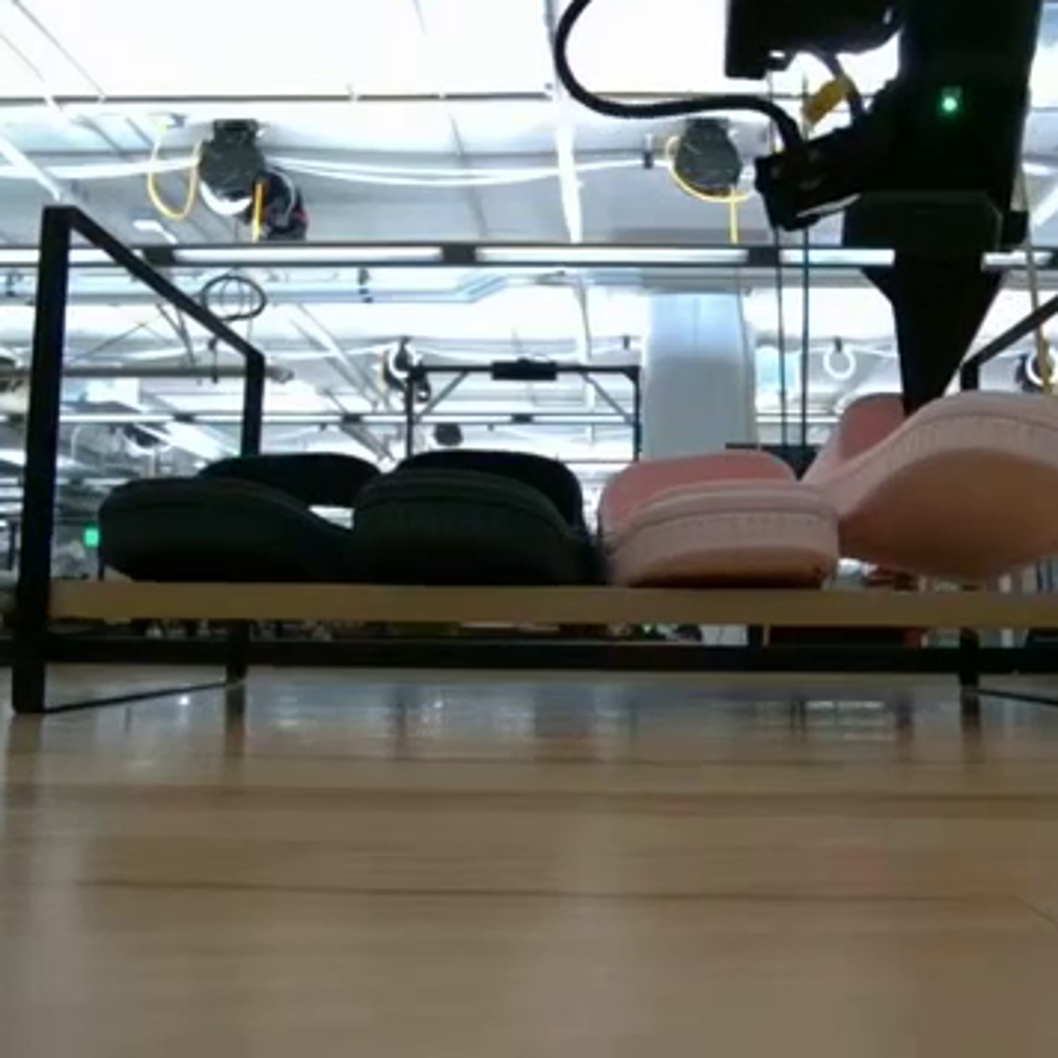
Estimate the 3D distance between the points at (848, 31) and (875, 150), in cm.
4.9
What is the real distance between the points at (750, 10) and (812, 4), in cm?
2.5
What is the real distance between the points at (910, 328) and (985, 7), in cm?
12.9
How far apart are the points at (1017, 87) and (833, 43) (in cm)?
7.8
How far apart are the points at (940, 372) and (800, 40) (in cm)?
15.7
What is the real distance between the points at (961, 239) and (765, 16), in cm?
13.5
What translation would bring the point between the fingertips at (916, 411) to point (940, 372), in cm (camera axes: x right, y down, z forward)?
0.5, -1.6, -1.8
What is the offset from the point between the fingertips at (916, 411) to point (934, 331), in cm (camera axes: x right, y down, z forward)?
0.0, -3.3, -2.5
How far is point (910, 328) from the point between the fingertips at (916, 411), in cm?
4.2
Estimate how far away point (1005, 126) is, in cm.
40.1
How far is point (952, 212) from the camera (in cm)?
34.9
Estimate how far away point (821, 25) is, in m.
0.403
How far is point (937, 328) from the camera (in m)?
0.435
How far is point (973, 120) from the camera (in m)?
0.398
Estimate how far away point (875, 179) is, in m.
0.361
